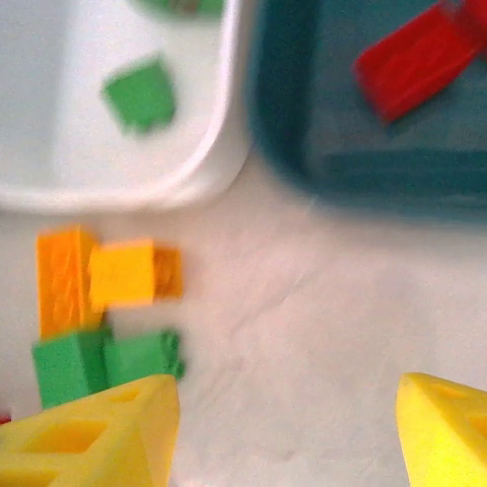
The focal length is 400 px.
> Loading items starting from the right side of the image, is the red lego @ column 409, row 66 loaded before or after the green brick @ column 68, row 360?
Before
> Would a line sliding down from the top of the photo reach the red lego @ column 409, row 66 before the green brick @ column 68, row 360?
Yes
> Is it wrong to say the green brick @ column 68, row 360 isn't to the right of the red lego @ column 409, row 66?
No
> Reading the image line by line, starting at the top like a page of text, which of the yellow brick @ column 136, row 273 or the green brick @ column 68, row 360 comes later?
The green brick
